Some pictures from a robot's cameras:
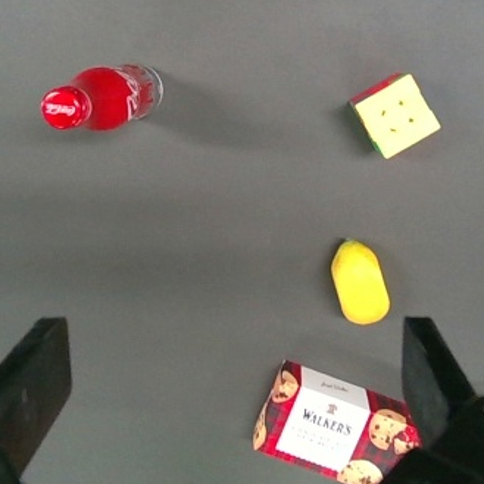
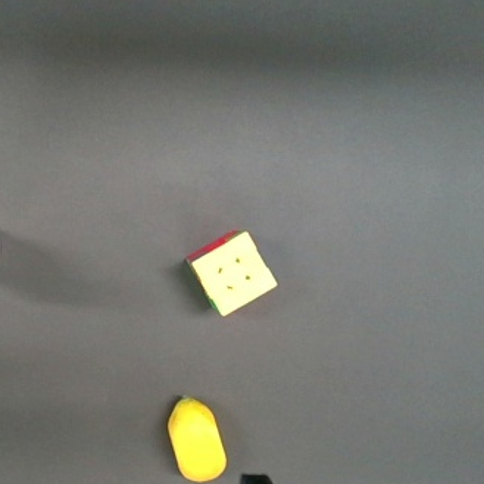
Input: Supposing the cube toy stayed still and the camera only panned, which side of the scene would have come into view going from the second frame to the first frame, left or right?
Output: left
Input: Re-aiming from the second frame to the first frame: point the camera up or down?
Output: down
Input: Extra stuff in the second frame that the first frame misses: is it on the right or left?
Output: right
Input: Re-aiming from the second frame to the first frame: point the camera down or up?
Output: down
